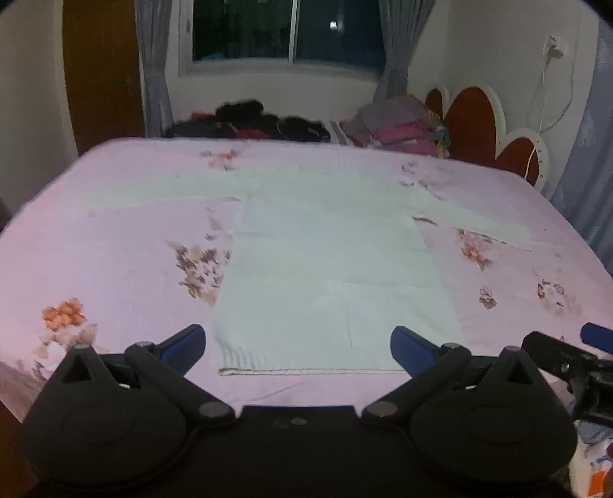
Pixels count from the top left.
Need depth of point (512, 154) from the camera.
About 111.3 centimetres from the camera.

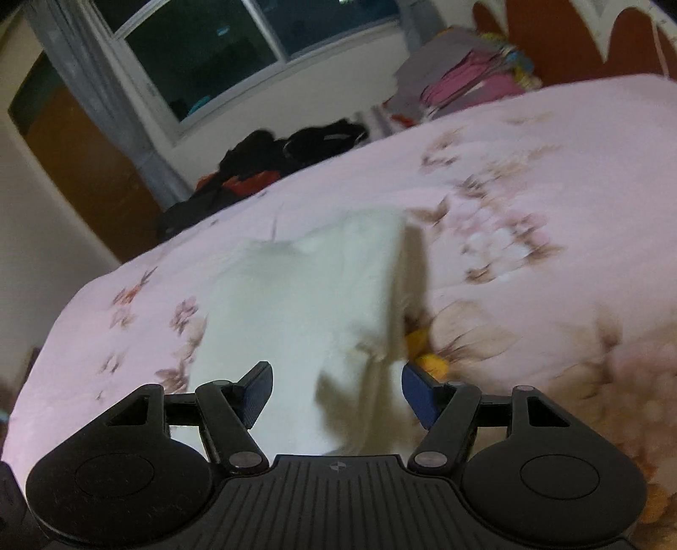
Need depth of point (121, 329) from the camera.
About 44.8 centimetres from the camera.

